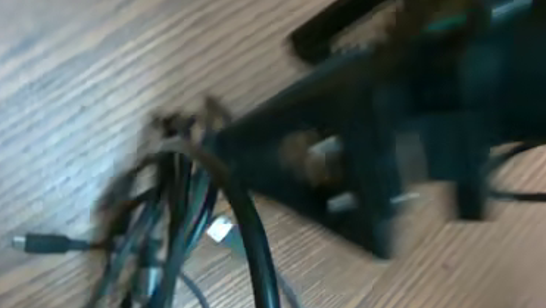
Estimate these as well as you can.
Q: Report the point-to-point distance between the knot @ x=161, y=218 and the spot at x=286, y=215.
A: approximately 9.9 cm
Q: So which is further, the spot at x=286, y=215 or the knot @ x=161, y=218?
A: the spot at x=286, y=215
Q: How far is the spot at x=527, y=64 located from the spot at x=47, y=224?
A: approximately 27.4 cm
